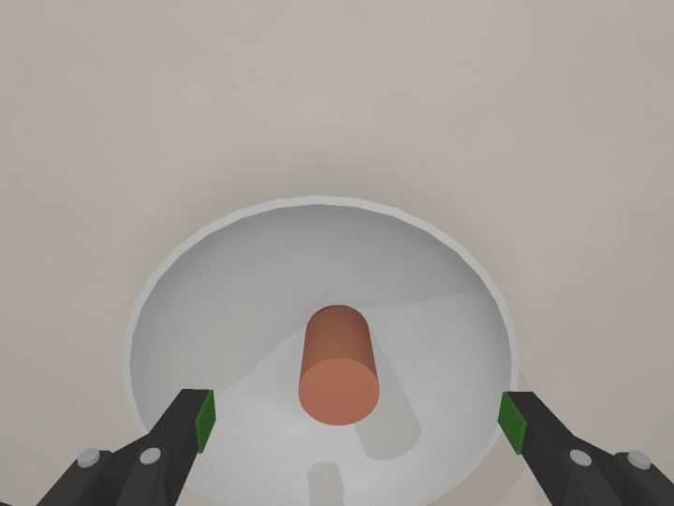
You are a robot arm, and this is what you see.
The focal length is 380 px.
the bowl at (253, 346) distance from lens: 18.7cm
distant one of the cylinder at (338, 367), the point at (412, 308): the point at (412, 308)
camera range to the point at (342, 320): 16.6cm
the point at (137, 437) depth value: 21.0cm
